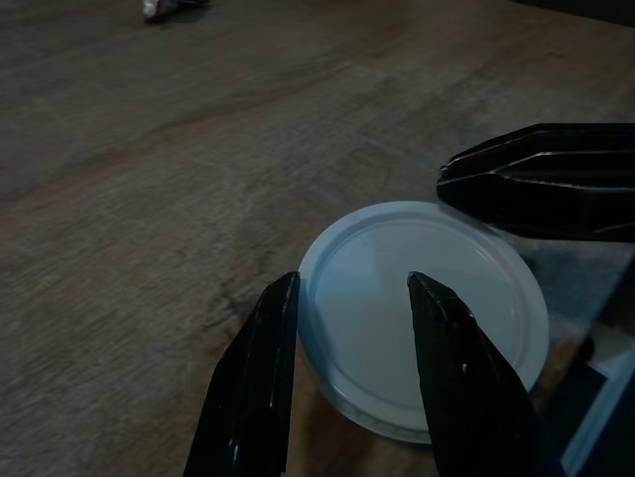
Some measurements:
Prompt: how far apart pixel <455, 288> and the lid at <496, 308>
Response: 12 millimeters

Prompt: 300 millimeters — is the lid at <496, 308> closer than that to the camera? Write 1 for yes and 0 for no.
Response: 1

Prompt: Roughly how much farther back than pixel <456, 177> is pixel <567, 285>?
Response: 43 millimeters

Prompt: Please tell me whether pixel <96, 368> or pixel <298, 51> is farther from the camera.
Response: pixel <298, 51>

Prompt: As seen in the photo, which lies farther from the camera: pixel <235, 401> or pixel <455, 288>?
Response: pixel <455, 288>

